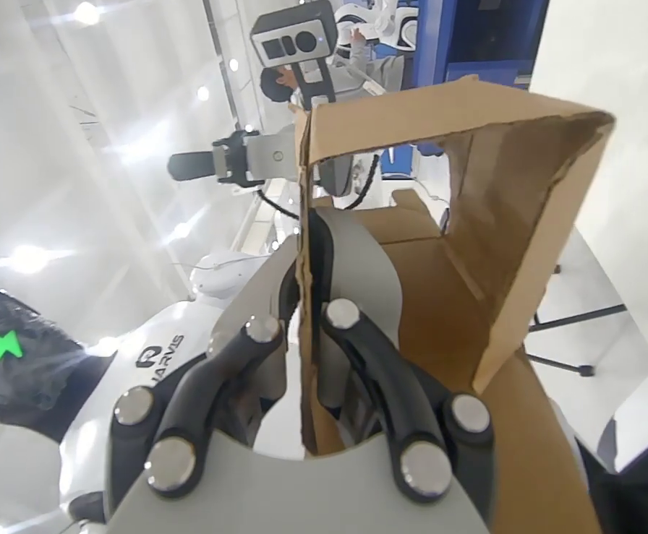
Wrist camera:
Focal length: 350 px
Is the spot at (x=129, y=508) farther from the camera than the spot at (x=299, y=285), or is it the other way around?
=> The spot at (x=299, y=285)
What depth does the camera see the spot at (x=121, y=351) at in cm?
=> 46.0 centimeters
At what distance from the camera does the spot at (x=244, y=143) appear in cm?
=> 28.6 centimeters
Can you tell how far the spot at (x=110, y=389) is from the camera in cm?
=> 41.7 centimeters
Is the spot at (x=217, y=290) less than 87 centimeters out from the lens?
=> Yes
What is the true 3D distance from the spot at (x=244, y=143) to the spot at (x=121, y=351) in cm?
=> 35.2 centimeters
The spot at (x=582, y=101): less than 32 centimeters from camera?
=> No
